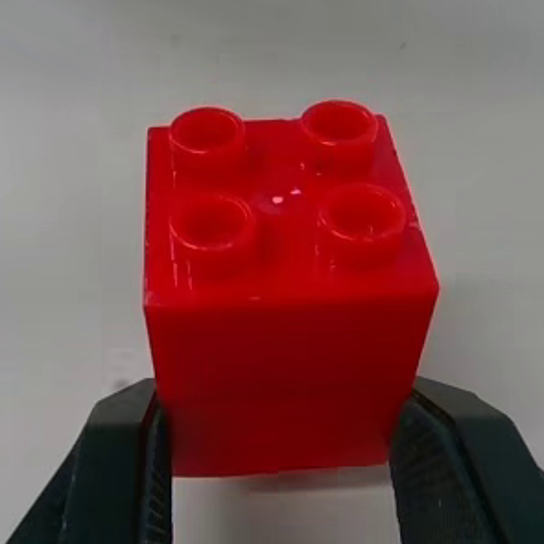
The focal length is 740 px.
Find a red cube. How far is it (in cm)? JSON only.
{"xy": [290, 292], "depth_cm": 7.6}
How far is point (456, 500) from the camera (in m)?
0.071
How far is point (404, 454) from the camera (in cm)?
8.7
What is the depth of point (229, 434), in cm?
9.0
